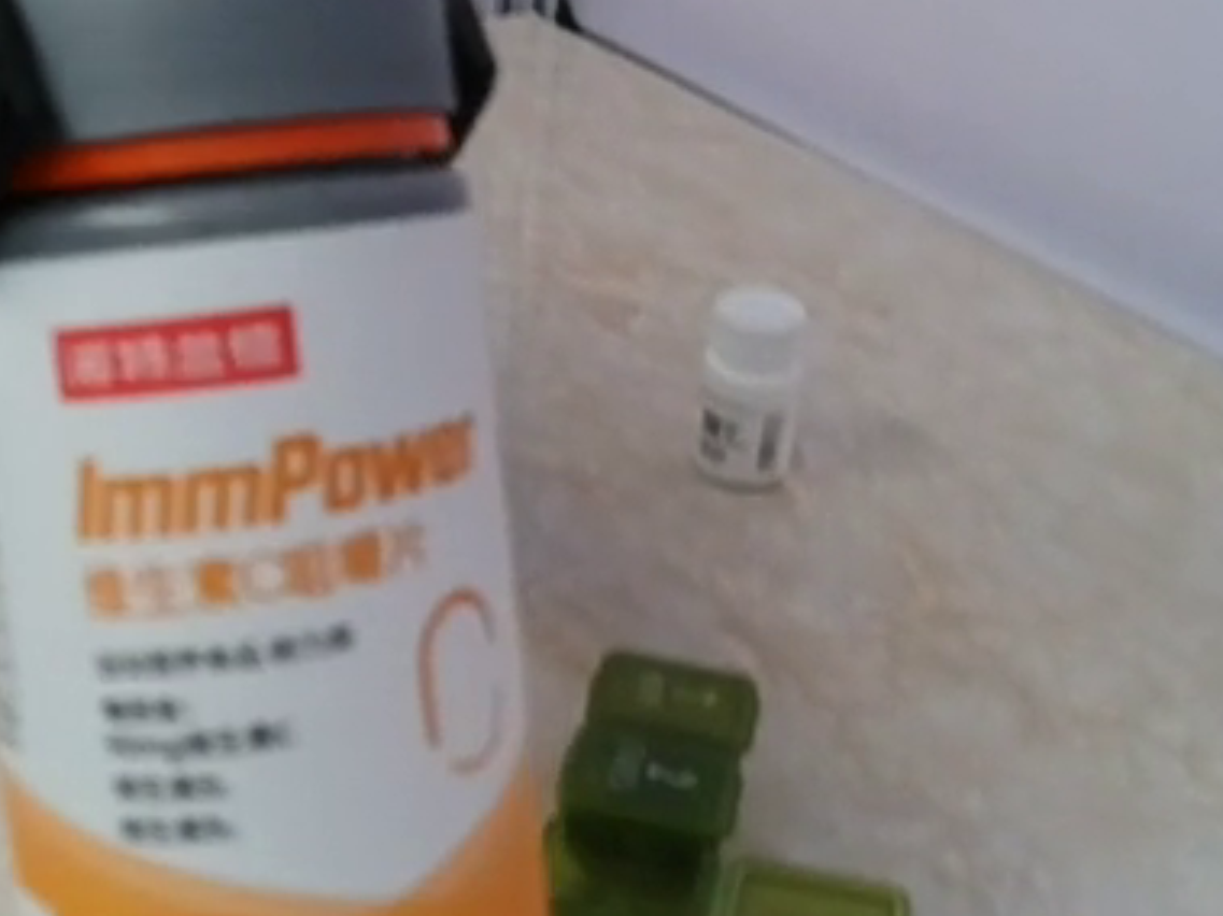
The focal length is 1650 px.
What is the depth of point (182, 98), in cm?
13.1
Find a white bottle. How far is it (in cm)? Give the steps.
Pixel: (753, 362)
Edge pixels: (741, 489), (760, 290)
Apparent size = sqrt((760 - 741)**2 + (489 - 290)**2) = 200 px
Real size ~ 6.5 cm
Distance = focal length * real size / apparent size = 1650 * 6.5 / 200 = 53.6 cm
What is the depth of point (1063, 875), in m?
0.38
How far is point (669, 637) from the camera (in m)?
0.46
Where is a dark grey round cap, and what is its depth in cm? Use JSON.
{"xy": [159, 40], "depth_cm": 13.2}
